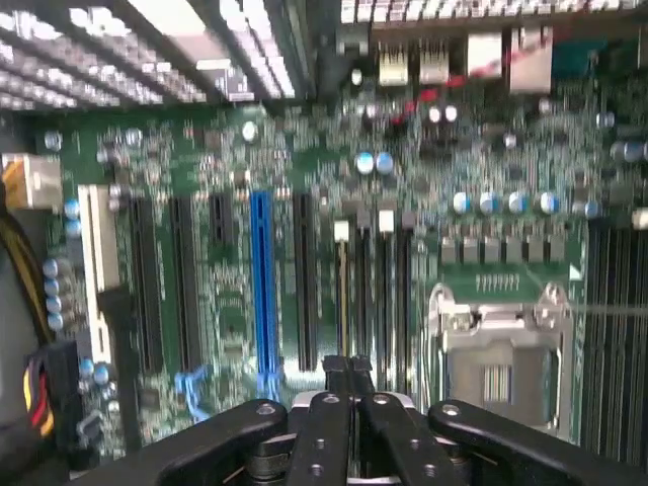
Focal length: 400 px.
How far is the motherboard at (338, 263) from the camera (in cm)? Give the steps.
Physical size ≈ 27.4 cm
Endpoints: (46, 273), (586, 255)
Size in the image = √((586 - 46)² + (273 - 255)²) = 540 px
Depth = focal length × physical size / size in the image = 400 × 27.4 / 540 = 20.3 cm
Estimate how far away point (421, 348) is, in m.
0.20
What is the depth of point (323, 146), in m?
0.20
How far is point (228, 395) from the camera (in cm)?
21.3
